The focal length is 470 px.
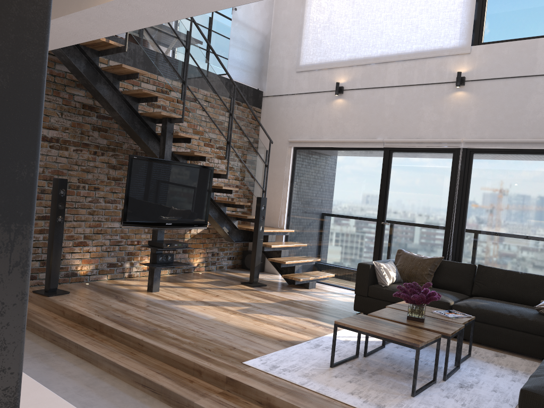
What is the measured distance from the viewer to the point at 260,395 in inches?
117

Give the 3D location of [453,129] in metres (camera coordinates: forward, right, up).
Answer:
(5.89, 2.27, 1.02)

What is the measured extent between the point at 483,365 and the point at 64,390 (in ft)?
10.5

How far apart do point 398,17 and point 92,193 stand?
4.60 metres

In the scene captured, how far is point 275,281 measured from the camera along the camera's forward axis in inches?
269

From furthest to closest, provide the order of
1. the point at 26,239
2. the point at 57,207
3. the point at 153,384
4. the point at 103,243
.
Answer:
the point at 103,243 → the point at 57,207 → the point at 153,384 → the point at 26,239

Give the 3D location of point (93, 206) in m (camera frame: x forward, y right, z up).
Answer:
(5.60, -2.12, 0.05)

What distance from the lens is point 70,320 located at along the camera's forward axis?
4374 millimetres

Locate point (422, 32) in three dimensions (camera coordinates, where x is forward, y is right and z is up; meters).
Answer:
(6.17, 1.97, 2.34)

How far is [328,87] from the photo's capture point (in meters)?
7.04

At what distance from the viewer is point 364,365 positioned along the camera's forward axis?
11.8 feet

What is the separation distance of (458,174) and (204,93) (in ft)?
10.6

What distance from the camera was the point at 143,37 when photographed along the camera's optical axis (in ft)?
15.8

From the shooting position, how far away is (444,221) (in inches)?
236

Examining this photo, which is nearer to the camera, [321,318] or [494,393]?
[494,393]

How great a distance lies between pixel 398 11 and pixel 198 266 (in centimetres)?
456

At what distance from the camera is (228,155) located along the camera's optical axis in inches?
231

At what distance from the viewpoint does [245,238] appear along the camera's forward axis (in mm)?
7102

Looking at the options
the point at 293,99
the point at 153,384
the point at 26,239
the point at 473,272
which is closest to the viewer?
the point at 26,239

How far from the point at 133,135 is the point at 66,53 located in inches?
43.5

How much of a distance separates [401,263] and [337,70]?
10.2 feet

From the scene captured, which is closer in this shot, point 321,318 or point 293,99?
point 321,318

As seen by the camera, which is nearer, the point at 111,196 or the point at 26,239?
the point at 26,239
